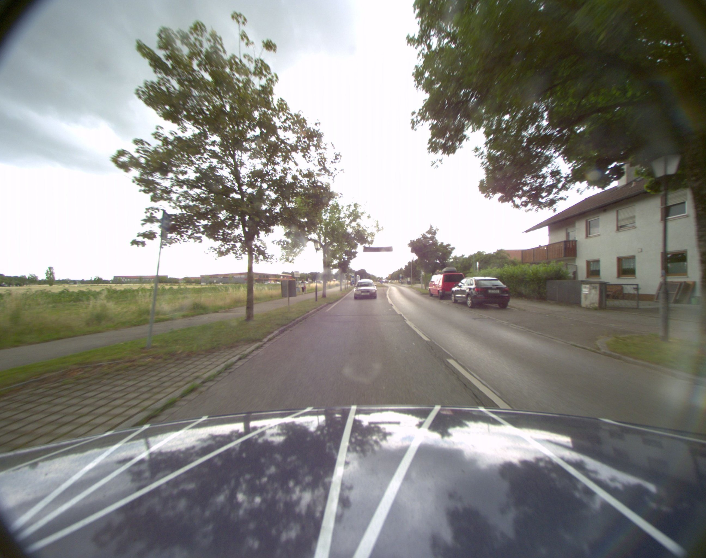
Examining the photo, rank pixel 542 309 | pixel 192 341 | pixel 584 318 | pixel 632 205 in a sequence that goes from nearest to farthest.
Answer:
1. pixel 192 341
2. pixel 584 318
3. pixel 542 309
4. pixel 632 205

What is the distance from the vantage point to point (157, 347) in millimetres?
5764

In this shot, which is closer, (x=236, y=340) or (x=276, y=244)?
(x=236, y=340)

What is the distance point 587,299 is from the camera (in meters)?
11.4

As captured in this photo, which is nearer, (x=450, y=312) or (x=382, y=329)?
(x=382, y=329)

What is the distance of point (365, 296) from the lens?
1902 centimetres

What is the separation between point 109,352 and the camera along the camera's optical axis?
5297mm

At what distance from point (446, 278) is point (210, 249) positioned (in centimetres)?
1457

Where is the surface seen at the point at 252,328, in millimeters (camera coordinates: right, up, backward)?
(-3227, -1477, -7856)

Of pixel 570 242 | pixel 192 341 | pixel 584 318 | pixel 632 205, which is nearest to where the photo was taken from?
pixel 192 341

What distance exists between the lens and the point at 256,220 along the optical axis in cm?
706

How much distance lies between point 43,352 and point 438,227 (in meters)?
26.1

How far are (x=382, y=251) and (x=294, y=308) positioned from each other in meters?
24.7

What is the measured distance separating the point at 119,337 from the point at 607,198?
1050 inches

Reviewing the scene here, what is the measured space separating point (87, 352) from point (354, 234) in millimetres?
14592

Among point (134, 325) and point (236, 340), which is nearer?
point (236, 340)

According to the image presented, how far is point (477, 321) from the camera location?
9.70 meters

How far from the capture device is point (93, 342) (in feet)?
22.0

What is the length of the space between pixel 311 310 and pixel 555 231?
70.8ft

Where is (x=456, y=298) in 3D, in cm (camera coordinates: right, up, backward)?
(594, -97, -1444)

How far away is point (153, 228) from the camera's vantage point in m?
6.52

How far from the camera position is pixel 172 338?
666cm

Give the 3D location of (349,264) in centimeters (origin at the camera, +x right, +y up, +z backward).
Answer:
(-65, 207, -3021)
